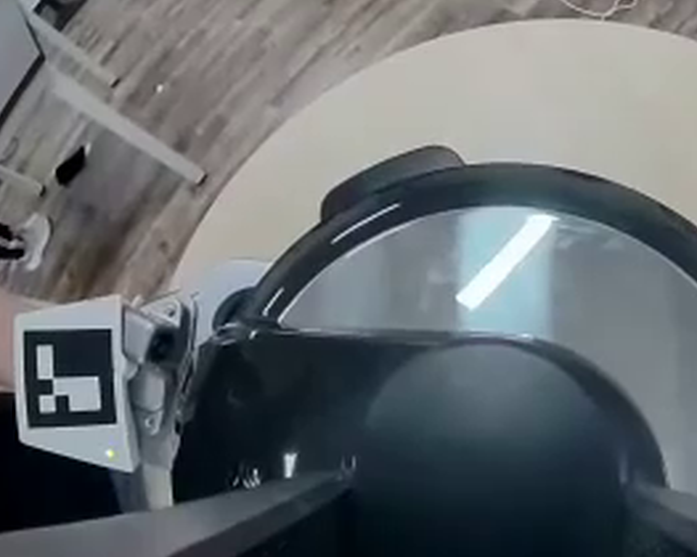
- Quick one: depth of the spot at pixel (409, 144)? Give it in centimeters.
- 43.2 cm
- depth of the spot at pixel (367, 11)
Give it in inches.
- 61.0 in
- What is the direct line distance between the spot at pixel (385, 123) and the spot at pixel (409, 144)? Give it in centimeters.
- 4.4 cm
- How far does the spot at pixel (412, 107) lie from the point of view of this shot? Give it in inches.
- 17.4 in
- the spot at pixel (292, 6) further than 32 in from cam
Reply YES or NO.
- YES
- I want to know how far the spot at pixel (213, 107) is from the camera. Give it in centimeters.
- 174.5 cm
